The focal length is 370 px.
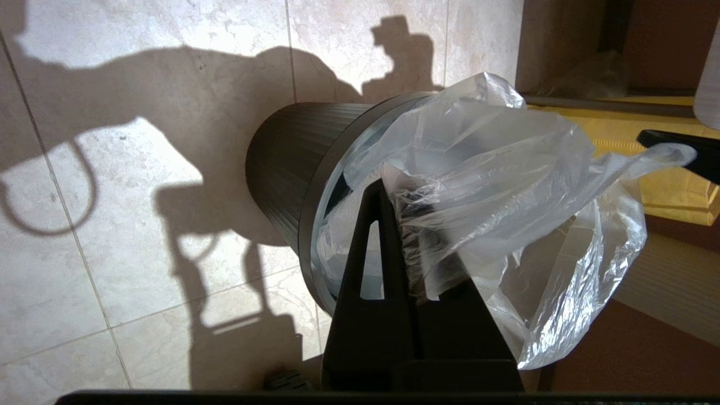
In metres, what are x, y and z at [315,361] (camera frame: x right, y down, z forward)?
(-0.080, 0.309, 0.740)

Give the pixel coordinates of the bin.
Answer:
(280,163)

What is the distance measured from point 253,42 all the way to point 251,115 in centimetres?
10.0

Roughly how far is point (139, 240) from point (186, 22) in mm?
295

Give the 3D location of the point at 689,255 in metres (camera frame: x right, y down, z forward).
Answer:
(0.604, 0.084, 0.651)

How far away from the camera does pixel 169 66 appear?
470 mm

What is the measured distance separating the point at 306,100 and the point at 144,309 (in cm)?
39.1

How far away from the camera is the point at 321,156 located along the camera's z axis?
0.338 metres

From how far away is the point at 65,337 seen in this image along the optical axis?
488 mm

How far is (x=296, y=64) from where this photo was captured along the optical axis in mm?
549

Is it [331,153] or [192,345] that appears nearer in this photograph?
[331,153]

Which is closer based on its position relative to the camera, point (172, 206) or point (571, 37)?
point (172, 206)

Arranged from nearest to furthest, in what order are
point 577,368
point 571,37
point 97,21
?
point 97,21, point 571,37, point 577,368

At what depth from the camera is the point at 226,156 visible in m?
0.537

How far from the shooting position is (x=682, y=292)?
2.131 ft

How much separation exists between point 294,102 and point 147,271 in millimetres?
326

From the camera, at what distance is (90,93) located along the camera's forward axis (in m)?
0.435

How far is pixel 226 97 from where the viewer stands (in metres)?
0.516
